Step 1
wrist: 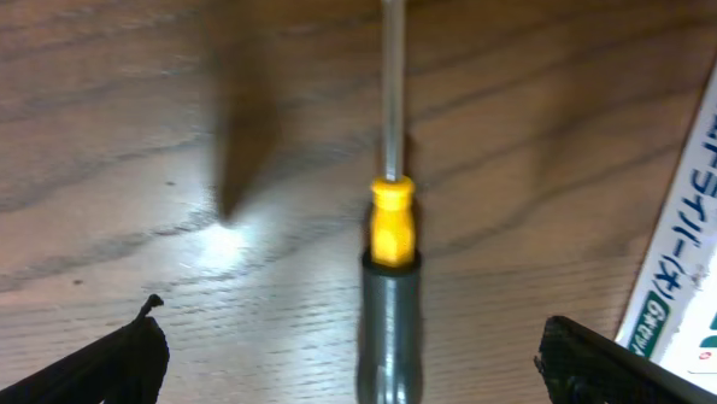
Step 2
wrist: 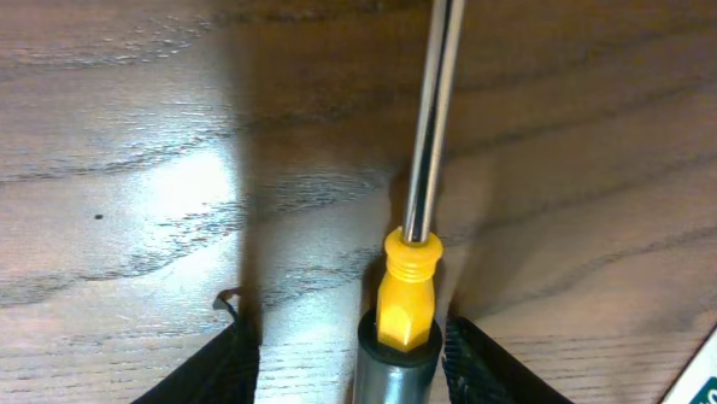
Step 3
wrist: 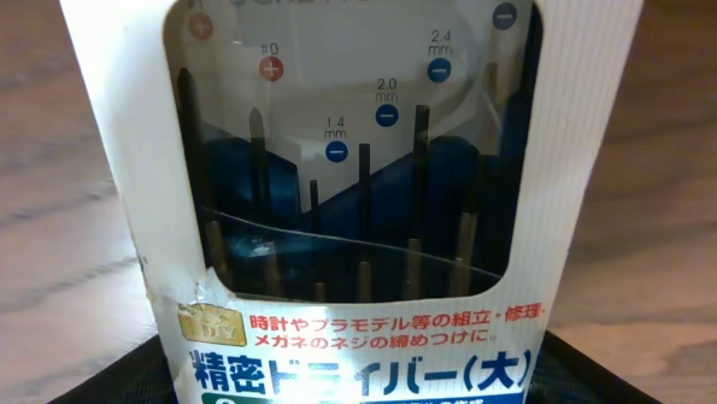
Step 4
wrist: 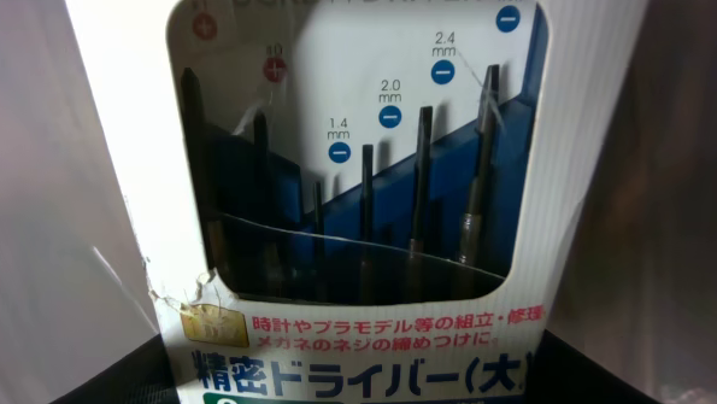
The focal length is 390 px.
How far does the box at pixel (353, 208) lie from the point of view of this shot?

The distance from the camera to the box at pixel (353, 208) is 7.1cm.

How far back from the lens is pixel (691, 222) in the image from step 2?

The camera depth at pixel (691, 222) in the image from step 2 is 8.4cm.

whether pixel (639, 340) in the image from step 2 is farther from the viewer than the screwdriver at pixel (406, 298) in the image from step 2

Yes

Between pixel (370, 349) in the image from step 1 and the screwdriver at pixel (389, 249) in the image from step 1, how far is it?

The screwdriver at pixel (389, 249) in the image from step 1 and pixel (370, 349) in the image from step 1 are 3.8cm apart.

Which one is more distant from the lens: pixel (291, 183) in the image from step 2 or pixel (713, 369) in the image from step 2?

Comparing how far pixel (291, 183) in the image from step 2 and pixel (713, 369) in the image from step 2 are from the camera, the farther is pixel (713, 369) in the image from step 2.

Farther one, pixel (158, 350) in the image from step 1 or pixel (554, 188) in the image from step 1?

From the camera's viewpoint, the farther of pixel (158, 350) in the image from step 1 and pixel (554, 188) in the image from step 1 is pixel (554, 188) in the image from step 1.

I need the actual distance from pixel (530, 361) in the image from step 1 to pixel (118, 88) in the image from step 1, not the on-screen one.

Pixel (530, 361) in the image from step 1 and pixel (118, 88) in the image from step 1 are 16.2cm apart.

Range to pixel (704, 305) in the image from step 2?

Along the camera's viewing axis, pixel (704, 305) in the image from step 2 is 9.7cm out.

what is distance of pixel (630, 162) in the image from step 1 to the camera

From the lens, pixel (630, 162) in the image from step 1 is about 11.1cm away.

